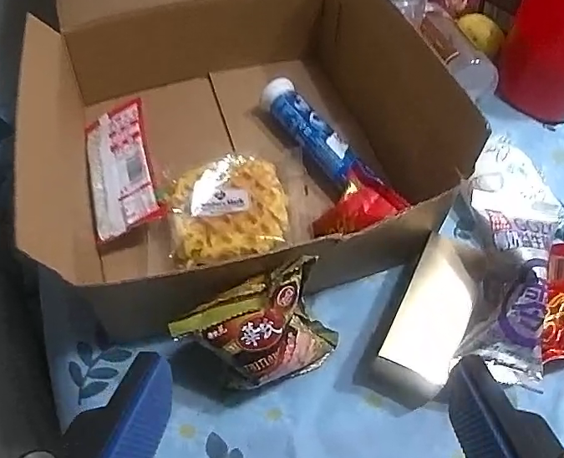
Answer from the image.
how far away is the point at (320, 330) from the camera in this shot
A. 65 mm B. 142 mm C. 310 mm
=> C
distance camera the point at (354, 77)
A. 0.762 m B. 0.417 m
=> B
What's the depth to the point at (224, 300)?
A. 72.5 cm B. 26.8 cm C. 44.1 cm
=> B
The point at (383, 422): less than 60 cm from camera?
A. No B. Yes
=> B
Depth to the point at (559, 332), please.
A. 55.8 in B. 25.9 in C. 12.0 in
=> C
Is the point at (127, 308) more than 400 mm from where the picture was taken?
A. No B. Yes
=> A
